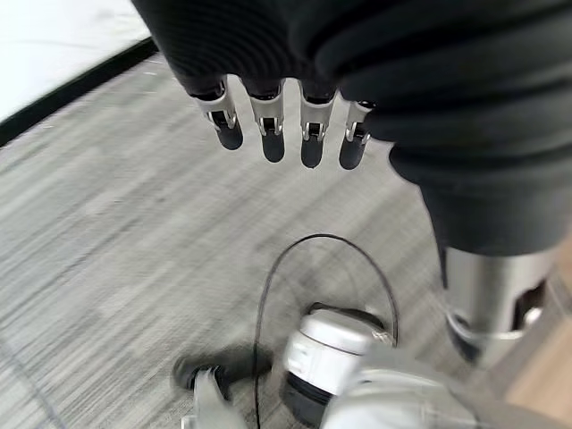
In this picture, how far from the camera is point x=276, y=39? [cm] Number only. 6.2
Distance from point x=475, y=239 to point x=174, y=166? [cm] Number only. 61.2
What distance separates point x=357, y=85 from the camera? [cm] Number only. 6.1
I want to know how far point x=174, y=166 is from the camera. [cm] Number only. 59.2
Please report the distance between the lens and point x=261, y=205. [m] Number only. 0.602
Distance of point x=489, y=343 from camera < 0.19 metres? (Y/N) Y
